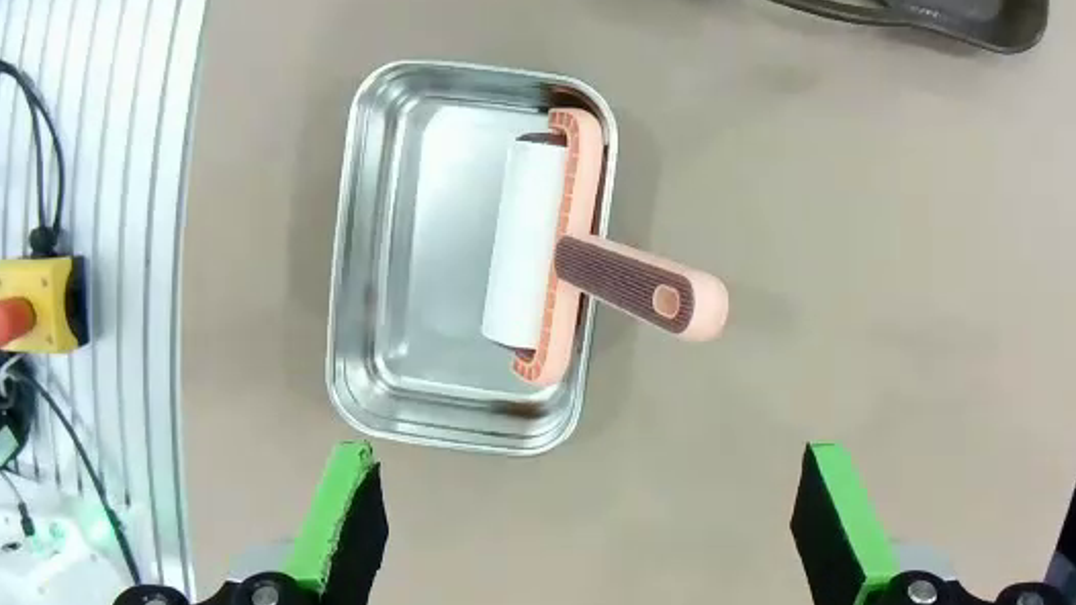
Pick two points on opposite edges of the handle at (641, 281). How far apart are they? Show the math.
Real span ≈ 2.3 cm
Endpoints: (630, 313), (651, 253)
Span in pixels = √((651 − 630)² + (313 − 253)²) = 64 px
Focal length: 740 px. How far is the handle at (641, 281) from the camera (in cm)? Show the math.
Depth = focal length × real span / span in pixels = 740 × 2.3 / 64 = 26.6 cm
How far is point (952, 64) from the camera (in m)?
0.39
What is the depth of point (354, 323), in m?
0.37
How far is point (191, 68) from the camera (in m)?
0.52
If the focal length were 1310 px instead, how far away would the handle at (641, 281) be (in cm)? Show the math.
Depth = focal length × real span / span in pixels = 1310 × 2.3 / 64 = 47.1 cm
